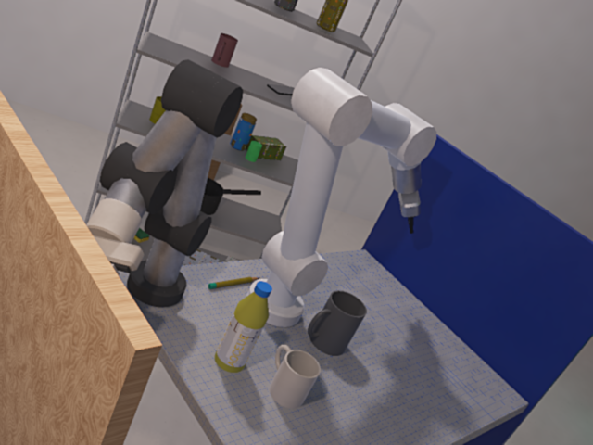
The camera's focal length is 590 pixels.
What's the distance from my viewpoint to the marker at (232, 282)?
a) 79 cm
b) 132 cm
b)
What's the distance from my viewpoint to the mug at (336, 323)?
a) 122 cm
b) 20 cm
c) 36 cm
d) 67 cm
a)
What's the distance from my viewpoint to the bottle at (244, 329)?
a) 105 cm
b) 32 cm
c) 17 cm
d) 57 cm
a)
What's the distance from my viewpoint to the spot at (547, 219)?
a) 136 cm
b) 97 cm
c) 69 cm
a)
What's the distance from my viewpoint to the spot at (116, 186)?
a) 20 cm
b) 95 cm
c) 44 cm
b)
